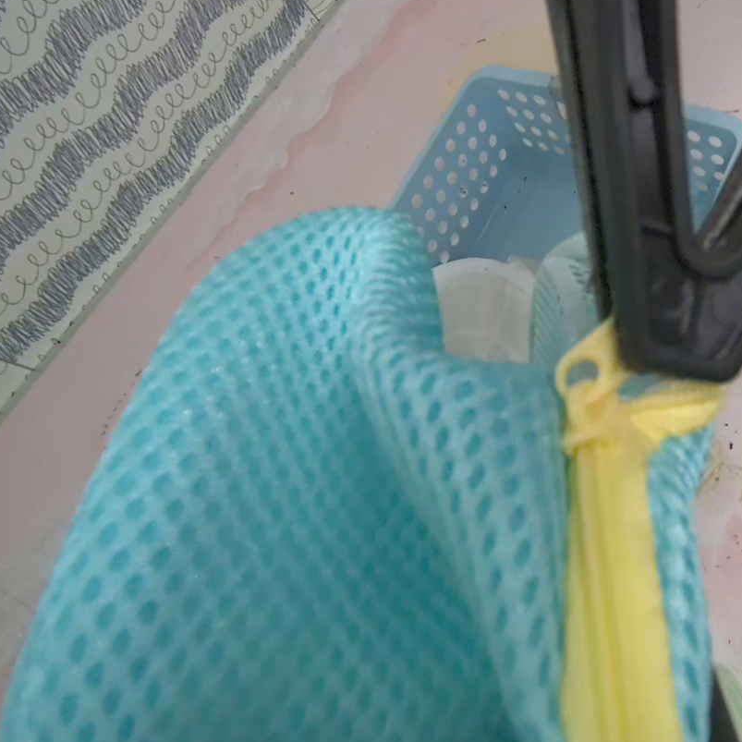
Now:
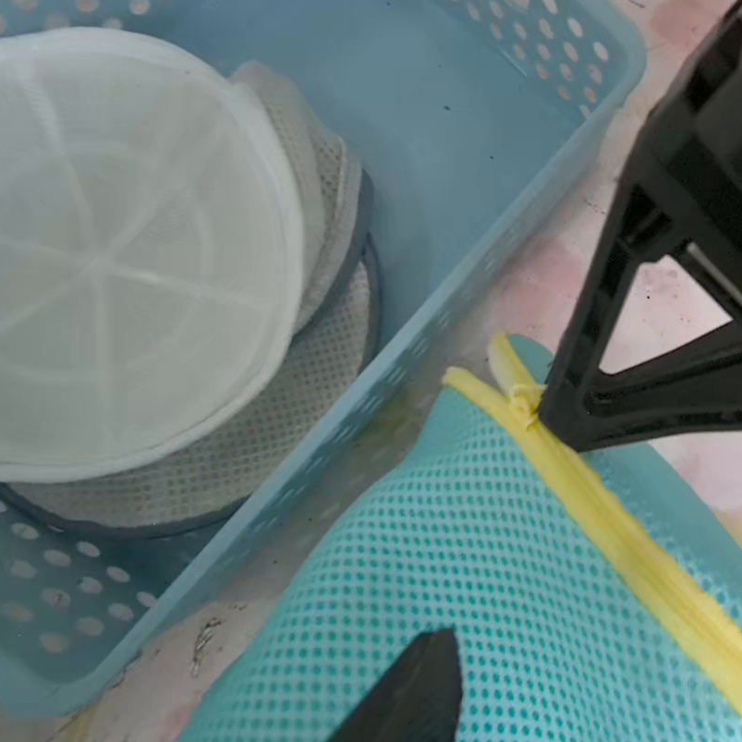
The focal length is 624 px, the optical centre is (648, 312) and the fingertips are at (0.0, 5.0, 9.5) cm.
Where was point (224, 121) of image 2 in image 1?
[509, 287]
